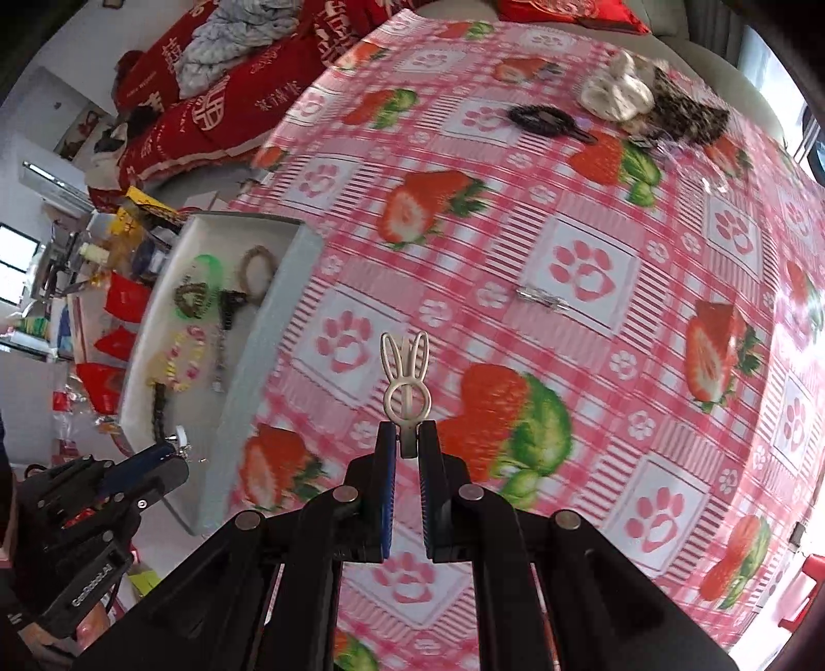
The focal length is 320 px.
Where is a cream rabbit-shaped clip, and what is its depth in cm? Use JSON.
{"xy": [405, 378], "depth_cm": 12.7}
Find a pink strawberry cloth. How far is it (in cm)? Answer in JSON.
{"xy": [663, 472], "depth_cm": 14.2}
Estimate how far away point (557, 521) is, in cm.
6.6
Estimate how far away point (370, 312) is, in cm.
22.6
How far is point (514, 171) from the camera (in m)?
0.214
